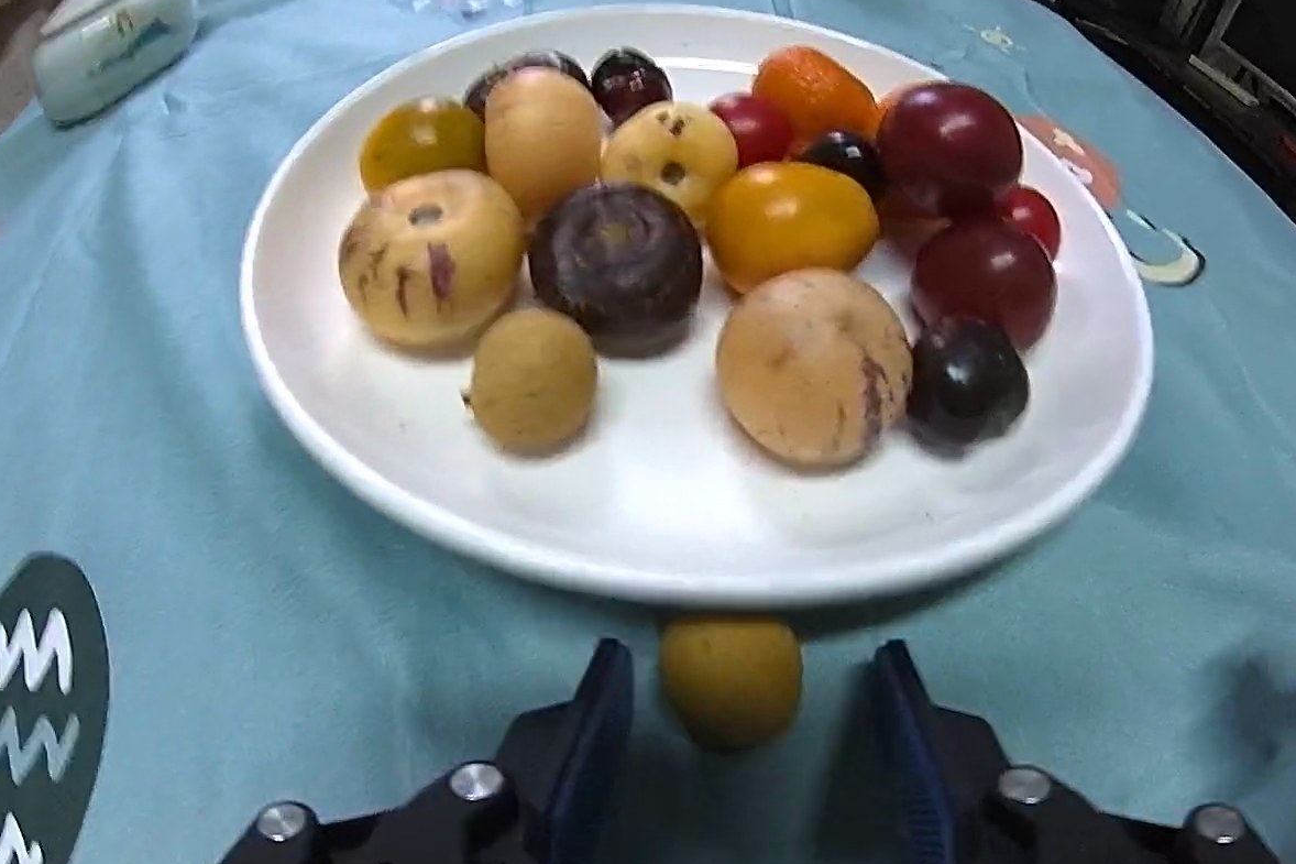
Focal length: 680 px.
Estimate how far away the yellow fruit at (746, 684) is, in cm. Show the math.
True size ≈ 2.4 cm
Endpoints: (660, 684), (801, 684)
Size in pixels = 801 − 660 = 141 px
Distance from the camera = focal length × true size ÷ size in pixels = 680 × 2.4 ÷ 141 = 11.6 cm
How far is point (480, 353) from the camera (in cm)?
12.6
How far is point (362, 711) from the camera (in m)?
0.11
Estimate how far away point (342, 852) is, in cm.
6.6
